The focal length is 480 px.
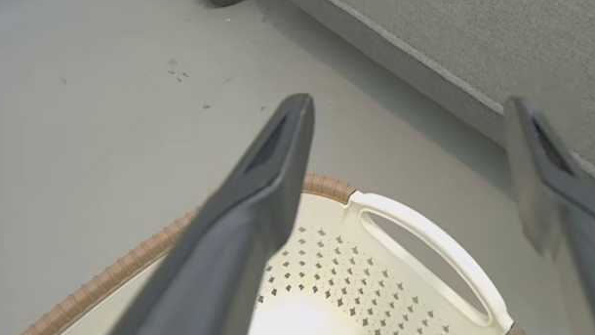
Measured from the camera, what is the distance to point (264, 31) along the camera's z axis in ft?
1.917

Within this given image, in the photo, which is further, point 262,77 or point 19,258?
point 262,77

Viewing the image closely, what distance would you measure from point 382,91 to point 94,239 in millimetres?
312

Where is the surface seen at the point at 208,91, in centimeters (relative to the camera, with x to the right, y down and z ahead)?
(-9.4, -8.3, 53.7)

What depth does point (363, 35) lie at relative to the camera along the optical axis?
458mm

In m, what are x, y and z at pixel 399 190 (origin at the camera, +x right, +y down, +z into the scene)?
(0.101, 0.024, 0.474)

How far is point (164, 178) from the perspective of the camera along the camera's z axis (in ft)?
1.587

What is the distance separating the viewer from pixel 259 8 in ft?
1.984

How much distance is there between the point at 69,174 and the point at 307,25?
29.8 centimetres

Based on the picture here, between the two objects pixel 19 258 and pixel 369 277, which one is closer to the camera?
pixel 369 277

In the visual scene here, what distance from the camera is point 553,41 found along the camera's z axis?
297 millimetres

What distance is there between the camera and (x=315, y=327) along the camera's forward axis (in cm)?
40.6

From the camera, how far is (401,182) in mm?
478

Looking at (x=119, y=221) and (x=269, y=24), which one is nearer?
(x=119, y=221)

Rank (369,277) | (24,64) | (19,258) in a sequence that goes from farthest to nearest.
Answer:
(24,64)
(19,258)
(369,277)

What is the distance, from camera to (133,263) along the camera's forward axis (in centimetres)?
28.0

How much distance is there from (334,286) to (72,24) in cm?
43.6

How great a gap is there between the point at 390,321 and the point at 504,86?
0.197 metres

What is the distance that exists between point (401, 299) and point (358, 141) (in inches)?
8.26

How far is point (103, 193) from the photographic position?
1.559 feet

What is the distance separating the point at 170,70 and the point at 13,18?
7.90 inches

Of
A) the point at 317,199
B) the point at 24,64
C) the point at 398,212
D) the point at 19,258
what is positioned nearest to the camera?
the point at 398,212

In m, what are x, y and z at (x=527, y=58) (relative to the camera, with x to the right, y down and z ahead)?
(0.167, -0.078, 0.321)
